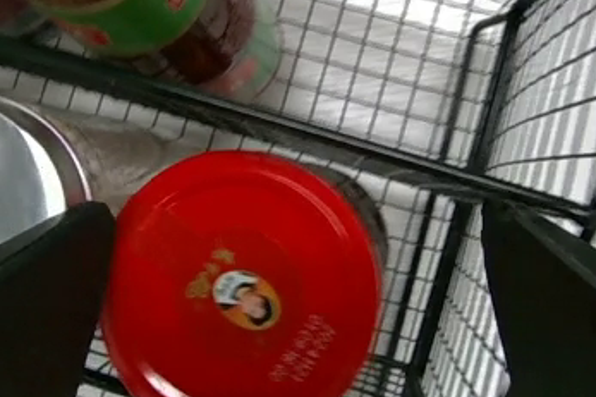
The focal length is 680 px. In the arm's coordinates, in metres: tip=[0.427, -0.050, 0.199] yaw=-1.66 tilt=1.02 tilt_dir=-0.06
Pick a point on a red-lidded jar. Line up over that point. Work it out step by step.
Red-lidded jar: pixel (243, 293)
Going straight down, the gripper lands at: (295, 213)
Offset right in the image ≈ -0.012 m
Offset up in the image ≈ -0.017 m
Image right, in the arm's axes = (cos(yaw), sin(yaw)) = (cos(-1.66), sin(-1.66)) = (-0.089, -0.996)
Image up, in the arm's axes = (-sin(yaw), cos(yaw)) = (0.996, -0.089)
Move = offset right × image right + offset up × image up = -0.012 × (-0.089, -0.996) + (-0.017) × (0.996, -0.089) = (-0.016, 0.013) m
New position = tip + move = (0.427, -0.050) + (-0.016, 0.013) = (0.411, -0.037) m
Length of the move = √((-0.016)² + 0.013²) = 0.021 m
Already lined up (within 0.02 m)? 0.021 ≥ 0.02, so no
